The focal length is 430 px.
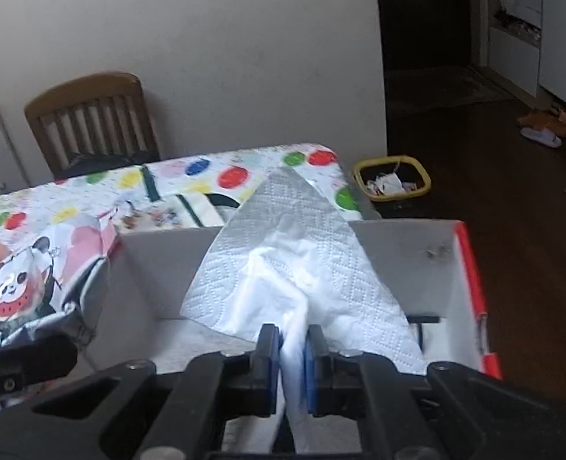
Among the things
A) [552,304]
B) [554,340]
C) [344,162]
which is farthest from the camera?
[344,162]

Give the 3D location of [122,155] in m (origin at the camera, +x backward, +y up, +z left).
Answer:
(-1.224, 0.222, 0.481)

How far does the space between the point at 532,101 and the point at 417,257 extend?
94.25 inches

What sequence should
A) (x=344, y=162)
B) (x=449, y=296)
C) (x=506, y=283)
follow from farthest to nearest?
(x=344, y=162) → (x=506, y=283) → (x=449, y=296)

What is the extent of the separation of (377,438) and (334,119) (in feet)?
4.318

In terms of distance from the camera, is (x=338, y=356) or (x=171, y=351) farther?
(x=171, y=351)

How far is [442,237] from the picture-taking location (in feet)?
0.947

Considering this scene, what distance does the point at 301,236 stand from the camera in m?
0.171

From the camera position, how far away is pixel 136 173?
0.633 metres

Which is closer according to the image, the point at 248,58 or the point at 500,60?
the point at 248,58

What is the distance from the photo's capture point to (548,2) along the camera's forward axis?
167.8 centimetres

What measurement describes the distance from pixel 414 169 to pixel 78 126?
3.551 feet

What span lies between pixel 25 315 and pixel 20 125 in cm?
135.0

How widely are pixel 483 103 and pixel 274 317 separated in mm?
2539

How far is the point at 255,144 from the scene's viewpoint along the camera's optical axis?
1344 mm

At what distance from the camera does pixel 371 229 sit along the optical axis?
29.7 centimetres

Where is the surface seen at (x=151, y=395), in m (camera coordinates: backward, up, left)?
(-0.090, -0.037, 0.030)

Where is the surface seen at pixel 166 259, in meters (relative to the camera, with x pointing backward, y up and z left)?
(-0.340, -0.024, 0.094)

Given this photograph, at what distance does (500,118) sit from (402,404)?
7.941ft

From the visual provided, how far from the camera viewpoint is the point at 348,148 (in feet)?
4.535

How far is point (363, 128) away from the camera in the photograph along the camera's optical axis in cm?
134.2

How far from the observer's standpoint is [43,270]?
0.555ft

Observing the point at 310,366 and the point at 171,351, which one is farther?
the point at 171,351
